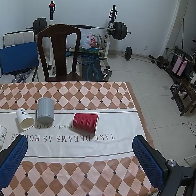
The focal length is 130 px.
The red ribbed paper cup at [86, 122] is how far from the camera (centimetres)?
44.7 cm

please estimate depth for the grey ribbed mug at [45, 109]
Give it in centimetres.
44.3 cm

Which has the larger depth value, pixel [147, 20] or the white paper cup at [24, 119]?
Pixel [147, 20]

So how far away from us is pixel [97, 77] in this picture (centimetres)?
156.9 cm

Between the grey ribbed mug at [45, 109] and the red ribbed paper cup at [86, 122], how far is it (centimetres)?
15.9 cm

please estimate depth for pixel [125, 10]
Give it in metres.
1.720 m

